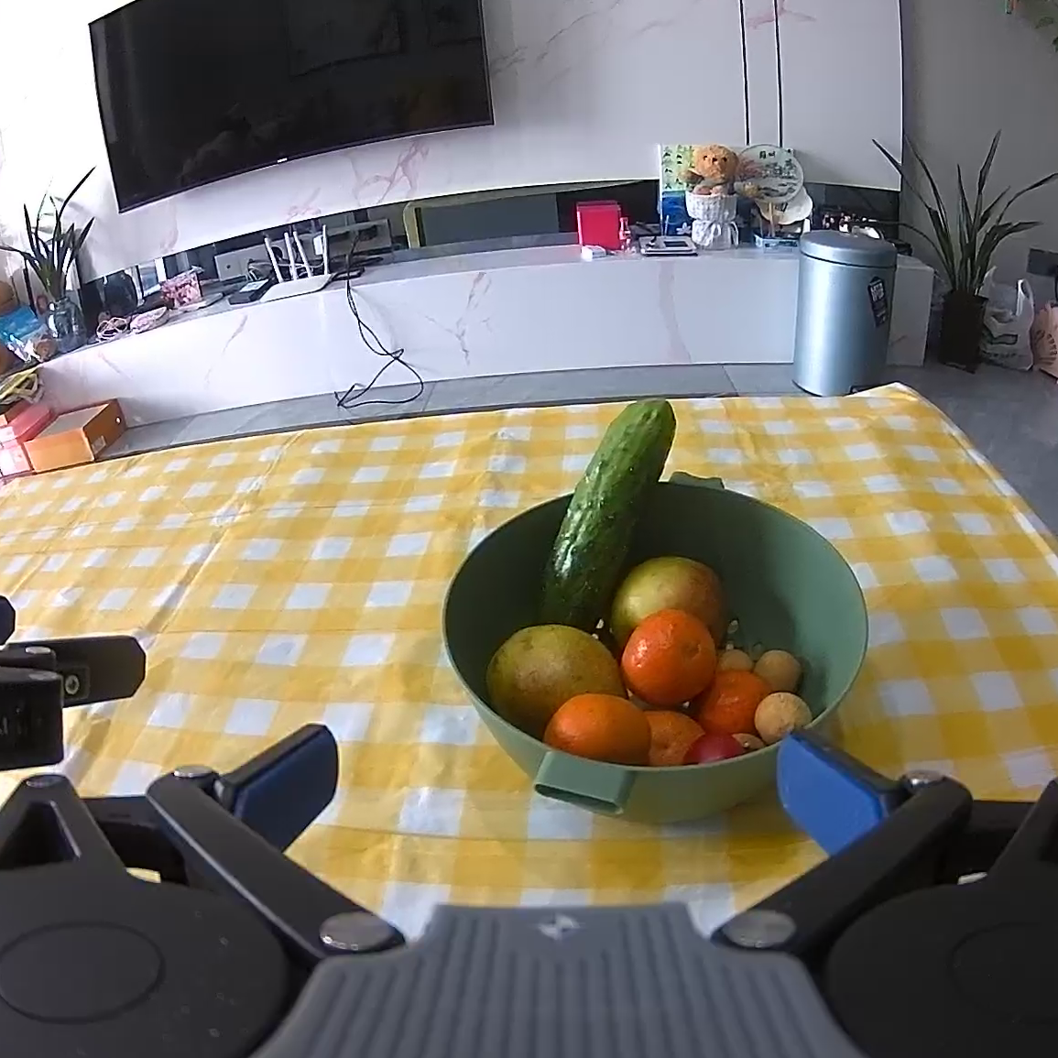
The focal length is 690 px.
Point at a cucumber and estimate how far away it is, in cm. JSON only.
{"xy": [608, 512], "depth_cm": 34.8}
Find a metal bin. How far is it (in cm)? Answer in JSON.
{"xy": [842, 310], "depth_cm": 144.4}
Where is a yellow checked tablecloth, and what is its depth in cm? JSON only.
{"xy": [297, 576], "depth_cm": 47.7}
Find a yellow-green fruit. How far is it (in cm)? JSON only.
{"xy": [553, 665], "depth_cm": 30.4}
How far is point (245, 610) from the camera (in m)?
0.45
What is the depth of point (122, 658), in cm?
16.8
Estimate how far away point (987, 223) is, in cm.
158.6
